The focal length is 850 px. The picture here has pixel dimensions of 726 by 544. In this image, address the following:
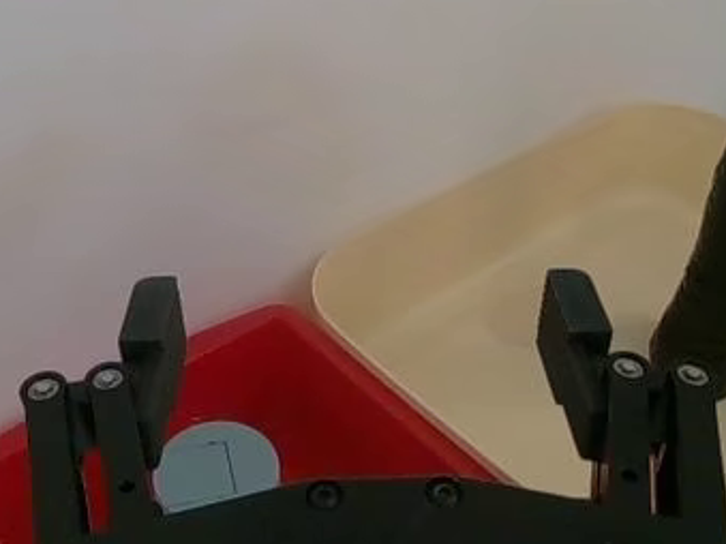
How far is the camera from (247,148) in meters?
0.40

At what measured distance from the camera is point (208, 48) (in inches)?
13.95

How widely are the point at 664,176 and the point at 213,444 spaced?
42.1 centimetres

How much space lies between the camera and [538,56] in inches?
20.26

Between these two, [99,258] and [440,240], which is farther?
[440,240]

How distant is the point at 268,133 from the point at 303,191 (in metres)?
0.04

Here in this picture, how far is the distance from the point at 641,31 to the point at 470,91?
0.566 ft

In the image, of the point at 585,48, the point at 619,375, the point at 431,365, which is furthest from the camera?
the point at 585,48

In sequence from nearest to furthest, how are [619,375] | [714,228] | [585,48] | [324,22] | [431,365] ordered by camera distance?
[619,375] → [324,22] → [714,228] → [431,365] → [585,48]

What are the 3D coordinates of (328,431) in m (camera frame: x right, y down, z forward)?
(-0.017, 0.079, 0.424)

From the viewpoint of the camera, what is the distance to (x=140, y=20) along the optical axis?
0.33m

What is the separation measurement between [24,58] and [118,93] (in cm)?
4.2

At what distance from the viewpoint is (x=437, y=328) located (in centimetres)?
52.5

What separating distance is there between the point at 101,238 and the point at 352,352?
0.424ft

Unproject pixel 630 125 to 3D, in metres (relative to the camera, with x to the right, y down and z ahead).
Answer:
(0.192, -0.106, 0.606)

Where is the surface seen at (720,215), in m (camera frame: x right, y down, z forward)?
(0.173, -0.028, 0.413)

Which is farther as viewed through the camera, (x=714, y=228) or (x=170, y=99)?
(x=714, y=228)

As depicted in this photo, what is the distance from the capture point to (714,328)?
0.45 m

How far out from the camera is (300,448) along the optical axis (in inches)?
17.42

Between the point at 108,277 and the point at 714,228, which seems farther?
the point at 714,228

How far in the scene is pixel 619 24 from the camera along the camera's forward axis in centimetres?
55.8

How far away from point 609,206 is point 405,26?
0.27 metres

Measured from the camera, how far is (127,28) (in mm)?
325
